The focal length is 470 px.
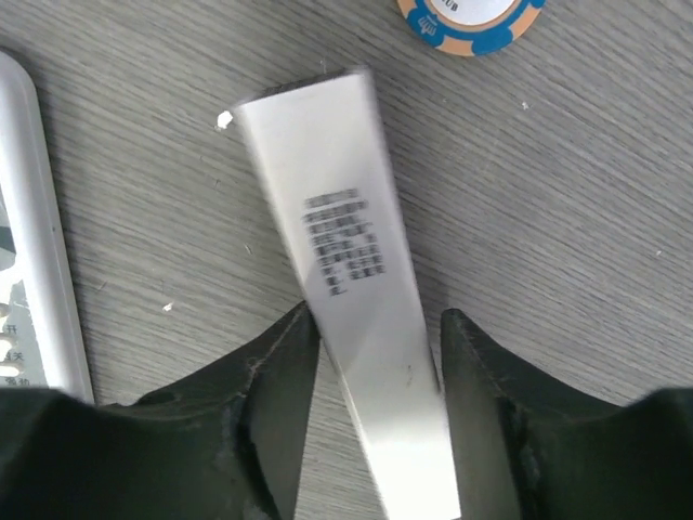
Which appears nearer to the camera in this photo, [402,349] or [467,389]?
[467,389]

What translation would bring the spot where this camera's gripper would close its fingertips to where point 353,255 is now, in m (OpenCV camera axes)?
(-0.009, -0.019, -0.032)

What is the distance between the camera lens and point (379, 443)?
0.467ft

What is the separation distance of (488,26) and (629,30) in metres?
0.040

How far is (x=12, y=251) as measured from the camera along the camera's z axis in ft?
0.413

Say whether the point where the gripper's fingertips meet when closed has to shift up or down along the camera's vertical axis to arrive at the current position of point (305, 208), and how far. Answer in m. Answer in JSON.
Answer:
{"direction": "up", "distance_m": 0.029}

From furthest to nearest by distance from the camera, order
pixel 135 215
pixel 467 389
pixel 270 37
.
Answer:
pixel 135 215, pixel 270 37, pixel 467 389

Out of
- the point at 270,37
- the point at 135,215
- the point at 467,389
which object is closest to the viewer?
the point at 467,389

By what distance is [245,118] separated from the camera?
0.104m

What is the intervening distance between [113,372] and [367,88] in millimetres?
128

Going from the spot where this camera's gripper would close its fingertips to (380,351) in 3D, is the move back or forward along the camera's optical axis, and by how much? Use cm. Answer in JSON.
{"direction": "back", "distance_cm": 2.0}

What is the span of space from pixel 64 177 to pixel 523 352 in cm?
15.3

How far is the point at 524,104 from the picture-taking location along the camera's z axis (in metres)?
0.126

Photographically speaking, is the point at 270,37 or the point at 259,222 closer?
the point at 270,37

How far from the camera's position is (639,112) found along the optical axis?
12.7cm

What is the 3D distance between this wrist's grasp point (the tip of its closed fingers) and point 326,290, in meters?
0.033

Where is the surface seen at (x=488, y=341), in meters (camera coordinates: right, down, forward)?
(0.033, 0.019, 0.106)

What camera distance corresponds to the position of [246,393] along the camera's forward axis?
78 mm

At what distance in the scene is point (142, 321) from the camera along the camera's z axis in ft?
0.509

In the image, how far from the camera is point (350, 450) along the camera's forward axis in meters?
0.181

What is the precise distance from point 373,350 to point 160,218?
0.072m

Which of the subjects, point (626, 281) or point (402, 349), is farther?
point (626, 281)

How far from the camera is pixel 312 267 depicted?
4.67 inches

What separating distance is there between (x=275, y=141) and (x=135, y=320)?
8.5 cm

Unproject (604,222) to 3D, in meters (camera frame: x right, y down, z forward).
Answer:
(0.082, -0.012, 0.141)

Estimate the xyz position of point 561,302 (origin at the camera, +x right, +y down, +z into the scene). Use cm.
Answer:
(7.3, 1.5, 15.3)
